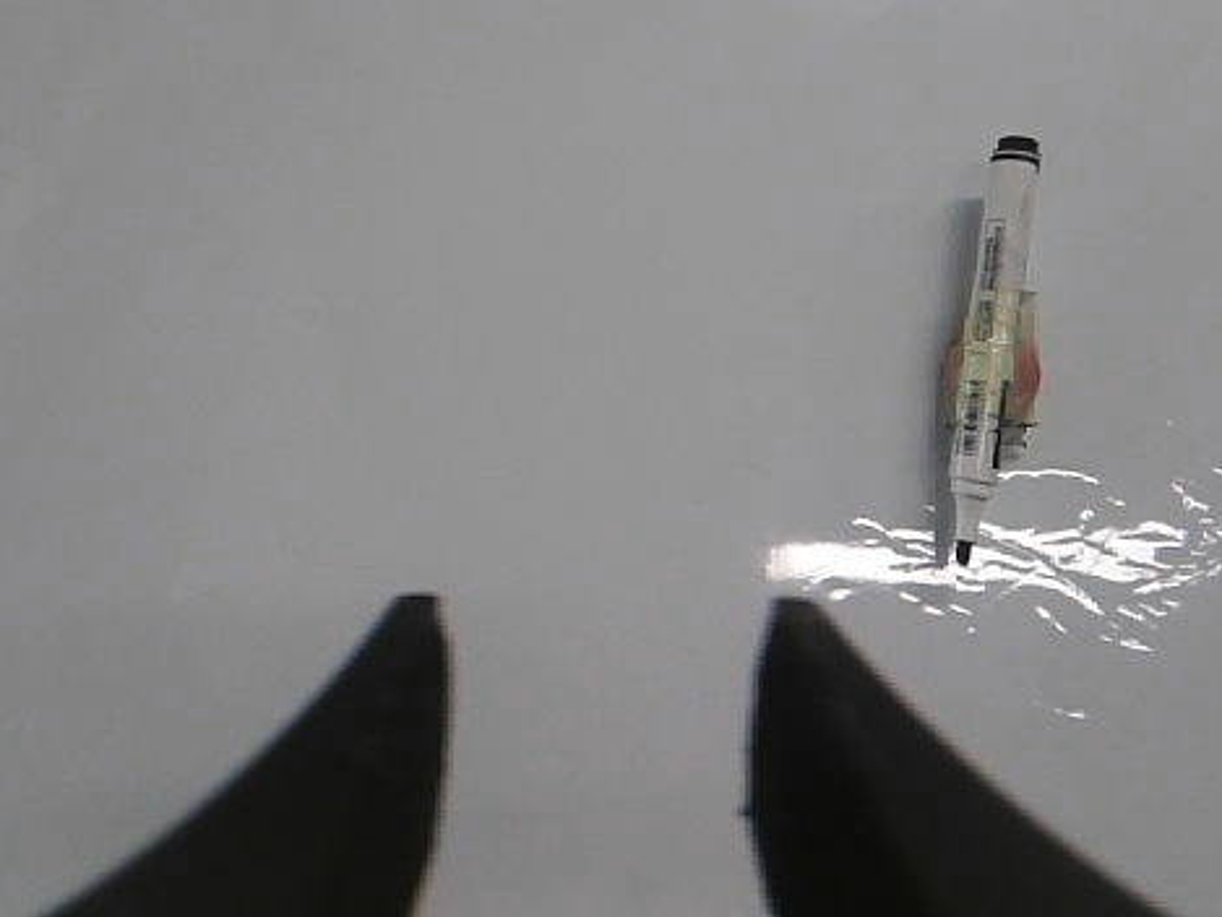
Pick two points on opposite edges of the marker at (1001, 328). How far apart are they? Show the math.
Real size ≈ 12.2 cm
Opposite edges: (983, 508), (1021, 135)
Size in pixels = √((1021 − 983)² + (508 − 135)²) = 375 px
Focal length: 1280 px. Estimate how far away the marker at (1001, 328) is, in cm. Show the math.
Distance = focal length × real size ÷ size in pixels = 1280 × 12.2 ÷ 375 = 41.6 cm
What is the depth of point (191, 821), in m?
0.076
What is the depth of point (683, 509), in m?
0.422
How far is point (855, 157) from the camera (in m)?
0.444
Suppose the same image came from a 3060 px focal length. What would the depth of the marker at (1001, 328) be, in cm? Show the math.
Distance = focal length × real size ÷ size in pixels = 3060 × 12.2 ÷ 375 = 99.6 cm
